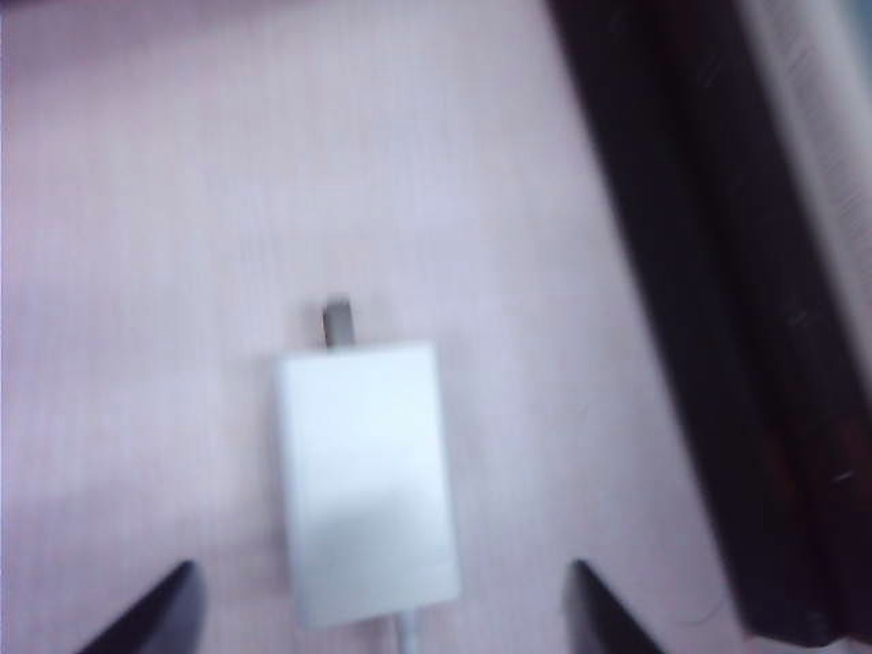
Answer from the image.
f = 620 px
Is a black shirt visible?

no

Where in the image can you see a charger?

(365, 477)

